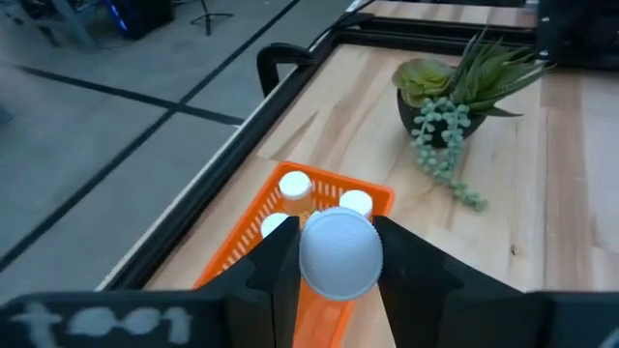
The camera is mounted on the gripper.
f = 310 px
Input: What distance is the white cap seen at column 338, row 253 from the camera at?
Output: Roughly 4 inches
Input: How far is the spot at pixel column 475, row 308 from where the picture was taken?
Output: Roughly 2 inches
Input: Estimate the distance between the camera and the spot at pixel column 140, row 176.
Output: Roughly 60 inches
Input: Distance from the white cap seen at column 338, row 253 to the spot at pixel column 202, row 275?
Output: Roughly 7 inches
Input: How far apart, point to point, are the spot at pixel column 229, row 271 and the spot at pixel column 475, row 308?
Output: Roughly 2 inches
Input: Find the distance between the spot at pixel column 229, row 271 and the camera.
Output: Roughly 3 inches
